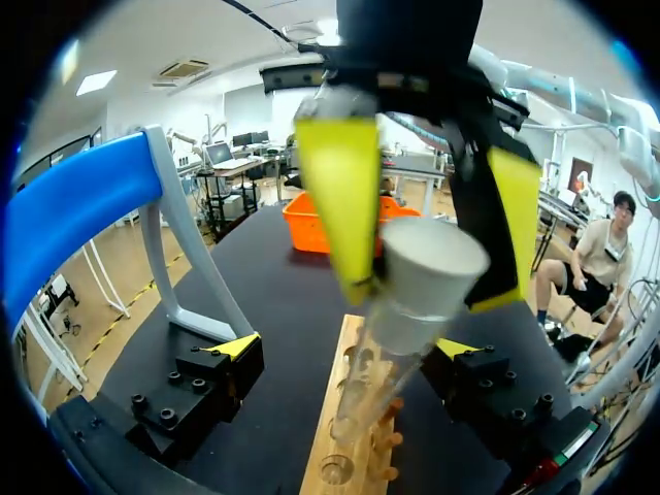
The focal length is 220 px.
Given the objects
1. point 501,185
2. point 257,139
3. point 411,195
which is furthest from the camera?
point 257,139

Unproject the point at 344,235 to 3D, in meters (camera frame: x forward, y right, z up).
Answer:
(0.067, 0.001, 0.007)

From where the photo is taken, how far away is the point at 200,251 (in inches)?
7.16

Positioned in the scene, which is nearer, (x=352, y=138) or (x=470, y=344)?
(x=352, y=138)

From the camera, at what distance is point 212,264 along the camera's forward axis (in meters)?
0.197

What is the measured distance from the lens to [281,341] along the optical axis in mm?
264

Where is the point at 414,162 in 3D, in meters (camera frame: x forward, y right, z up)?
(1.932, 0.725, 0.943)

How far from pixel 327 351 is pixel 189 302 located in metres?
0.249

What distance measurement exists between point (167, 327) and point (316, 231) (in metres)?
0.323

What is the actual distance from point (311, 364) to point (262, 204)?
3.019m

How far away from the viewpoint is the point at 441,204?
3.366m

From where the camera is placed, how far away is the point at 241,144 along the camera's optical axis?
4.805m

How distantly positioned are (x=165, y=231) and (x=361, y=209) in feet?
10.787

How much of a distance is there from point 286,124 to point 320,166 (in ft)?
18.945

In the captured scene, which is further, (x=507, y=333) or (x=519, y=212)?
(x=507, y=333)

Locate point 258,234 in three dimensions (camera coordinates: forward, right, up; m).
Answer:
(0.515, -0.204, 0.058)

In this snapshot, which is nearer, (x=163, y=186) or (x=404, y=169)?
(x=163, y=186)

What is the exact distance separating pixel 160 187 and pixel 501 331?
0.478m

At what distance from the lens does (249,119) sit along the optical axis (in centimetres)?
459.6

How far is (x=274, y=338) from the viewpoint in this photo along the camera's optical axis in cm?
26.7

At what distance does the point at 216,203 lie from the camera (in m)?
2.109

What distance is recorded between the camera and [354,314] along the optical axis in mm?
313

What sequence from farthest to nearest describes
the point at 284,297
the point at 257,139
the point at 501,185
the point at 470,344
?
the point at 257,139 → the point at 284,297 → the point at 470,344 → the point at 501,185
